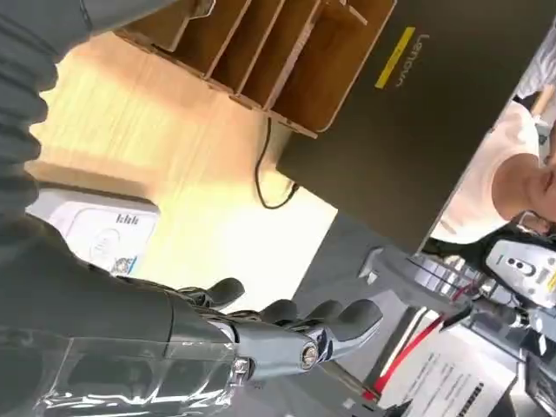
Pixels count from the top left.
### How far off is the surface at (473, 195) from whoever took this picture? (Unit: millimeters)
Roughly 908 mm.

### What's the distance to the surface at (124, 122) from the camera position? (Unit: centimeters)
Looks like 33.7 cm.

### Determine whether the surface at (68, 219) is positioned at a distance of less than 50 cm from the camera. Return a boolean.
true

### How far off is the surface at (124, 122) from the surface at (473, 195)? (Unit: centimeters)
About 84.3 cm.

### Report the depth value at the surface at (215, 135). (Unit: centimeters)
Approximately 41.9 cm.

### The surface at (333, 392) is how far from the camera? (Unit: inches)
About 56.8 in.

